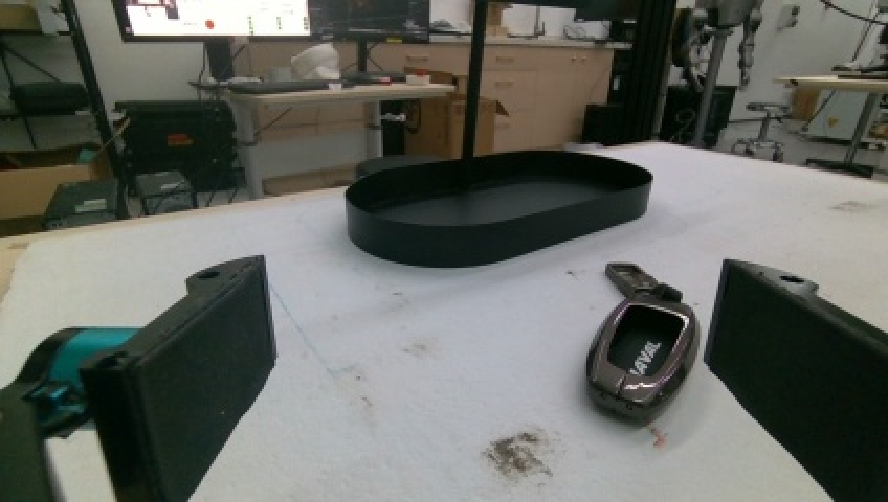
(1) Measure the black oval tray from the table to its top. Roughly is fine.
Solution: 3 centimetres
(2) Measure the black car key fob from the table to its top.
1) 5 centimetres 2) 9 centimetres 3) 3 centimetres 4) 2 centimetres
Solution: 4
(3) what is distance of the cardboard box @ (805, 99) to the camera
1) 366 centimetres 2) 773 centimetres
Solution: 1
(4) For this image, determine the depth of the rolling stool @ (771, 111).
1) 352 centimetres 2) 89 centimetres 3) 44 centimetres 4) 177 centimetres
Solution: 1
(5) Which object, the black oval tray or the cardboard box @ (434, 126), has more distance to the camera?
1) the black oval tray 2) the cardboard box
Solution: 2
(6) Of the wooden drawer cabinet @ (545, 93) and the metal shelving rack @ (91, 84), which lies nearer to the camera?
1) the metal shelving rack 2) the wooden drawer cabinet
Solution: 1
